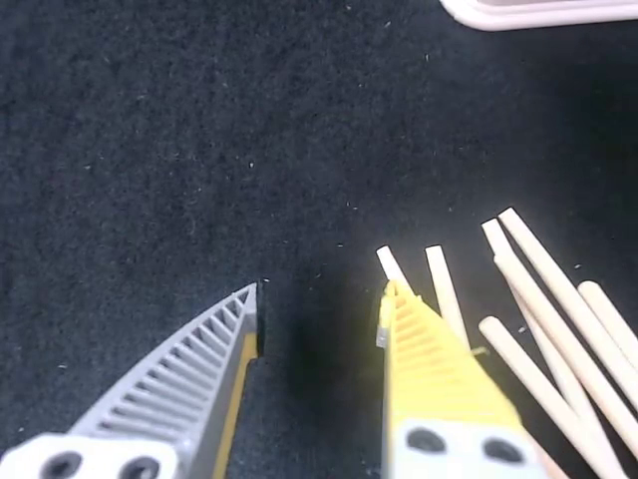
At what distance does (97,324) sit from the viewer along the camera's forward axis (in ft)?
0.468

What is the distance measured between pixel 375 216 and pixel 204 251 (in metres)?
0.055

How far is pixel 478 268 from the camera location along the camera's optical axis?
0.136 m

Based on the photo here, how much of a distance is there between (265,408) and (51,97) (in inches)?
4.98

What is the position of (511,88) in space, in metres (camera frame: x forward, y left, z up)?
(0.144, -0.065, 0.046)

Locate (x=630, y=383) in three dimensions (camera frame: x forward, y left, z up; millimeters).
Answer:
(122, -87, -41)

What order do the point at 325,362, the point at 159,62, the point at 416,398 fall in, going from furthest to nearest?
the point at 159,62, the point at 325,362, the point at 416,398

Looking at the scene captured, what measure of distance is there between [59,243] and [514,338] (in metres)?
0.144

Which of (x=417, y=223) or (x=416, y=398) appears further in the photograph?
(x=417, y=223)

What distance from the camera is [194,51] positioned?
155mm

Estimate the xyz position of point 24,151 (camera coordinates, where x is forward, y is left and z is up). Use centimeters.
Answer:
(15.4, 9.6, 2.8)

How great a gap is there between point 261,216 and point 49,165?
0.075 m

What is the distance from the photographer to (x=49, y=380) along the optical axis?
140 mm

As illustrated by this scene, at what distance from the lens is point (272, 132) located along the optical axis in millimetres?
148

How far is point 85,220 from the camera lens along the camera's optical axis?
5.86 inches

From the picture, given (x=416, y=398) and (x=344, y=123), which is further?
(x=344, y=123)

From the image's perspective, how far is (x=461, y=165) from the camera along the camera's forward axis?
5.58 inches

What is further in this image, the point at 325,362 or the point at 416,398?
the point at 325,362

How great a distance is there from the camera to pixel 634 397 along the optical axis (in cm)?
12.1

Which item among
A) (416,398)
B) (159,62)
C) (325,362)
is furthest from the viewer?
(159,62)

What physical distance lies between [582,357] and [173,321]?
11.8cm

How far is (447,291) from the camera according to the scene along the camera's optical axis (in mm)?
134

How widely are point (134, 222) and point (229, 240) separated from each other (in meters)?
0.032
